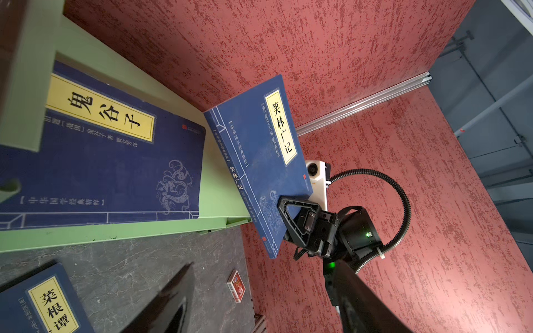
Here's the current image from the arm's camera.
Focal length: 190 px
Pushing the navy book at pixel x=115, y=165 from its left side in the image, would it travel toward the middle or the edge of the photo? the middle
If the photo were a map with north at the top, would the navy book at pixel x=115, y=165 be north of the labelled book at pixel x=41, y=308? yes
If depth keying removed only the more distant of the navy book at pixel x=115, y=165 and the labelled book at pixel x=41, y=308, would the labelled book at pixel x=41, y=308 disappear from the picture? yes
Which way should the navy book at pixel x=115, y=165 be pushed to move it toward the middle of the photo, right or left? right
